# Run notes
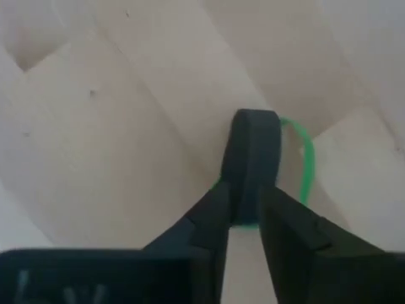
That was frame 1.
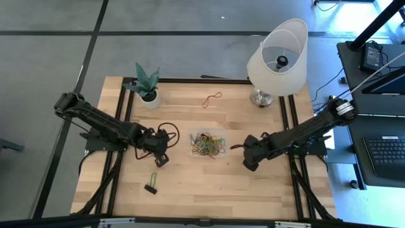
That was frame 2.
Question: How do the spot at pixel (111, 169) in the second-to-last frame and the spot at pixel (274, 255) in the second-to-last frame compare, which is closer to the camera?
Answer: The spot at pixel (274, 255) in the second-to-last frame.

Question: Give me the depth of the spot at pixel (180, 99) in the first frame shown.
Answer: Approximately 14.2 centimeters.

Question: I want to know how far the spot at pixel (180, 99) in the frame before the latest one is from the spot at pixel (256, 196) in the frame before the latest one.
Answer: Approximately 6.3 centimeters.

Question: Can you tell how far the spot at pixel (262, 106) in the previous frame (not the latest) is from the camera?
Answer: Approximately 14.1 centimeters.

